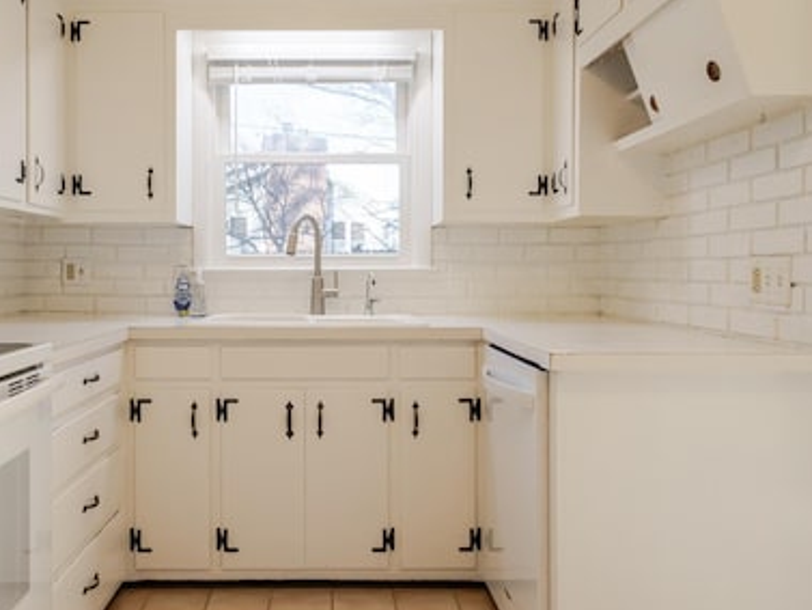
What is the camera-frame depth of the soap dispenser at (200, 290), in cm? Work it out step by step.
Opposite edges: (199, 268), (199, 317)
Actual size parallel to the image plane ≈ 20.6 cm
Apparent size = 317 − 268 = 49 px
Focal length ≈ 750 px
Distance from the camera = focal length × actual size ÷ apparent size = 750 × 20.6 ÷ 49 = 315.3 cm
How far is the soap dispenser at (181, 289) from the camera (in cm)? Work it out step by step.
Opposite edges: (184, 267), (182, 316)
Actual size parallel to the image plane ≈ 20.1 cm
Apparent size = √((184 − 182)² + (316 − 267)²) = 49 px
Distance from the camera = focal length × actual size ÷ apparent size = 750 × 20.1 ÷ 49 = 307.7 cm
